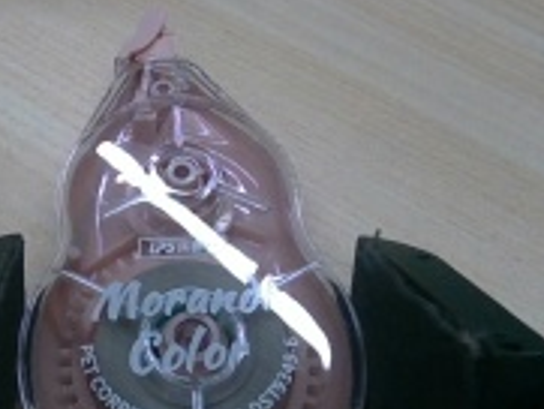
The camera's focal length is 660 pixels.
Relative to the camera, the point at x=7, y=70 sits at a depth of 0.131 m.
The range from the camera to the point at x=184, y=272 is 0.083 m.
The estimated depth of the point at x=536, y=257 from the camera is 0.130 m.
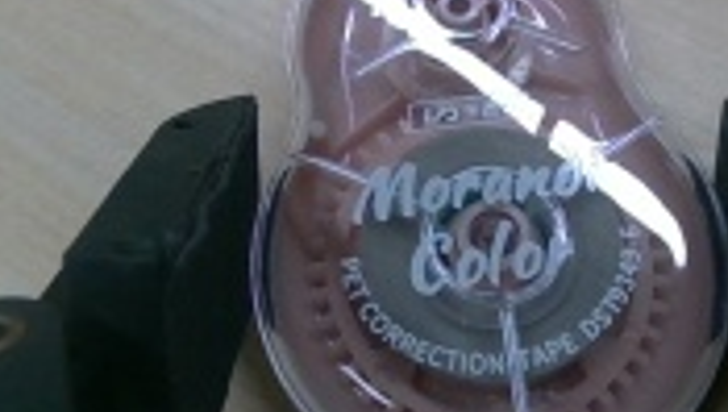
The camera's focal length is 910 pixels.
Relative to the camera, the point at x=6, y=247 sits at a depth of 0.114 m.
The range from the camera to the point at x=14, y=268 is 0.113 m.
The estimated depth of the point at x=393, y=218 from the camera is 0.083 m.
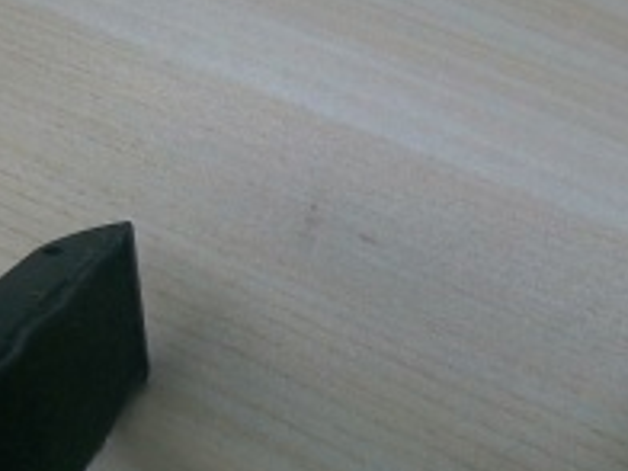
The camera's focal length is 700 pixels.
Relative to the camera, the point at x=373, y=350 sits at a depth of 0.101 m.
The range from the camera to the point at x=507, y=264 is 0.105 m.
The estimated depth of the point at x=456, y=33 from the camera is 0.126 m.
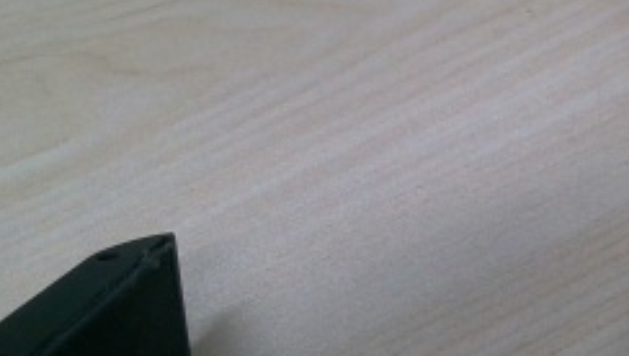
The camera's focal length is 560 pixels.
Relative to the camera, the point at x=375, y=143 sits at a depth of 0.124 m.
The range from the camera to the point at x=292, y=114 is 0.131 m.
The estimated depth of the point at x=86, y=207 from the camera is 0.126 m.
